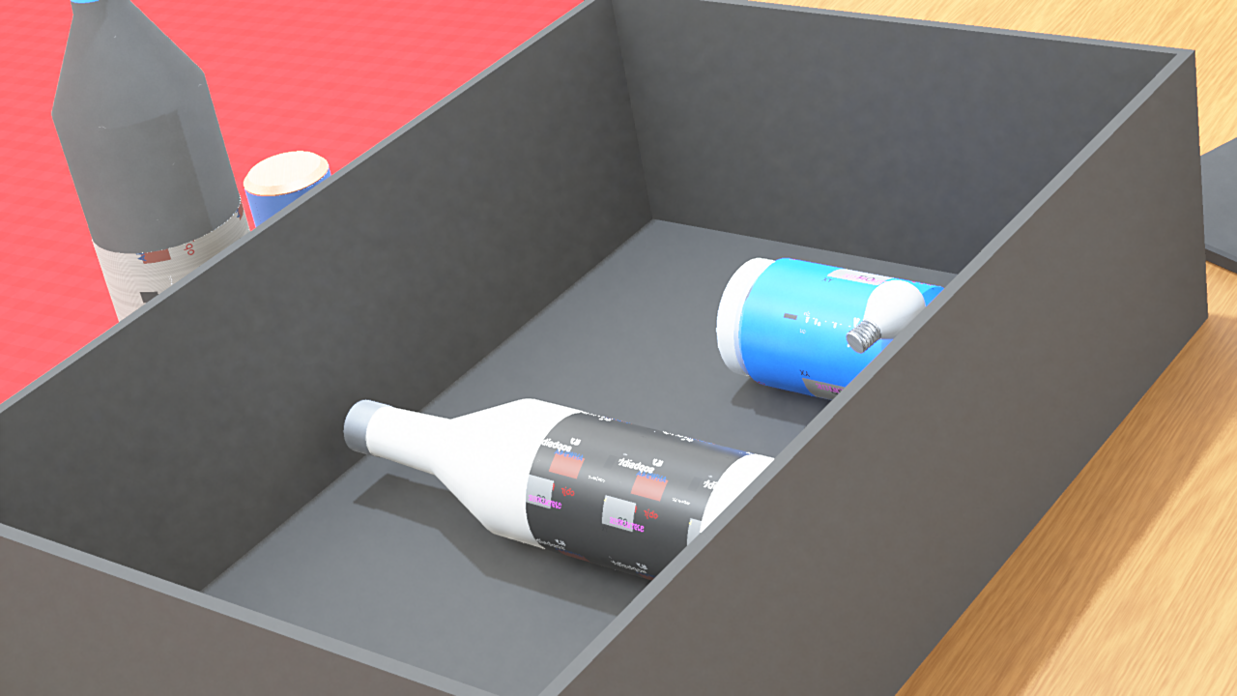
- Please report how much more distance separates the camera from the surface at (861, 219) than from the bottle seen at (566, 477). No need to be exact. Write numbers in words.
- twenty-six centimetres
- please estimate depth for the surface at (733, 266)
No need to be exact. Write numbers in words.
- one hundred forty-seven centimetres
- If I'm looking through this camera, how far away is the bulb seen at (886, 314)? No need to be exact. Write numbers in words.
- one hundred twenty-two centimetres
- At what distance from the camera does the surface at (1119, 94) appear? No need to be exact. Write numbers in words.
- one hundred twenty-eight centimetres
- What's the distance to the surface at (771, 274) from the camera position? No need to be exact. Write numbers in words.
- one hundred thirty centimetres
